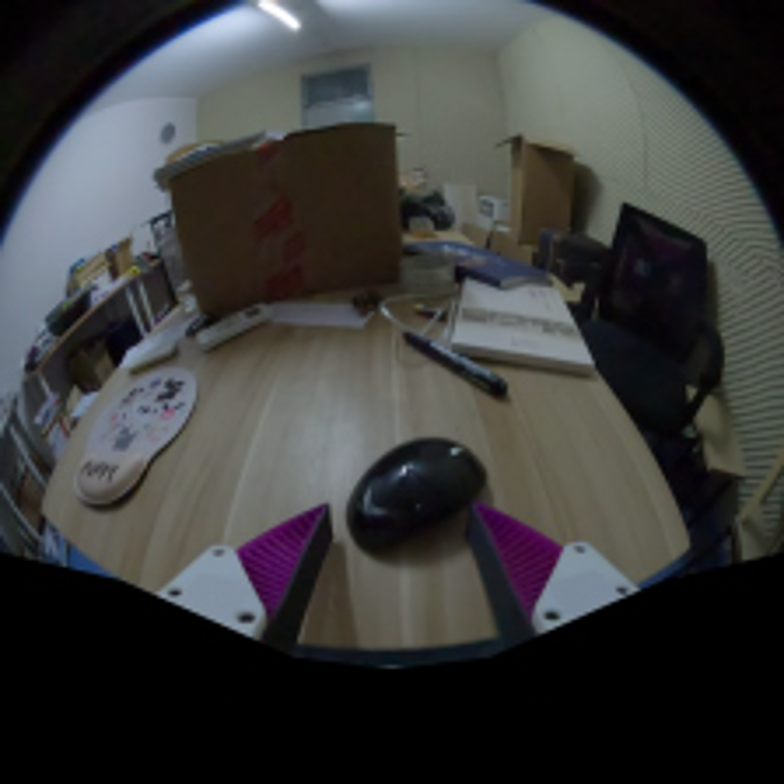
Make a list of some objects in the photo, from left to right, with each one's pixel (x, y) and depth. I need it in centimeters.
1. white remote control: [250, 316]; 45.4 cm
2. cardboard box: [313, 211]; 44.0 cm
3. black computer mouse: [425, 481]; 18.9 cm
4. black pen: [467, 369]; 31.2 cm
5. blue book: [470, 260]; 56.6 cm
6. cardboard box: [477, 236]; 252.0 cm
7. cardboard box: [502, 243]; 212.7 cm
8. white book: [523, 327]; 36.9 cm
9. cardboard box: [540, 169]; 140.6 cm
10. black office chair: [568, 257]; 138.5 cm

